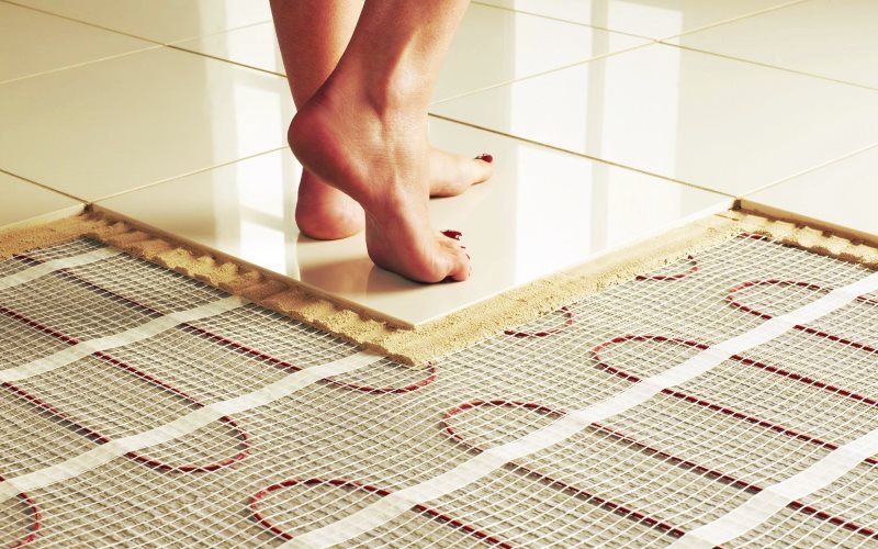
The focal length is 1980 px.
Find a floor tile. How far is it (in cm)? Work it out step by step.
Position in the image: (487, 217)
Edge pixels: (97, 204), (729, 204)
Apparent span = 729 − 97 = 632 px
Actual span ≈ 69.0 cm
Distance = focal length × actual span ÷ apparent span = 1980 × 69.0 ÷ 632 = 216.2 cm
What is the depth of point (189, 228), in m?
2.138
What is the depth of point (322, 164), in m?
1.941
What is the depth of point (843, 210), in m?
2.150
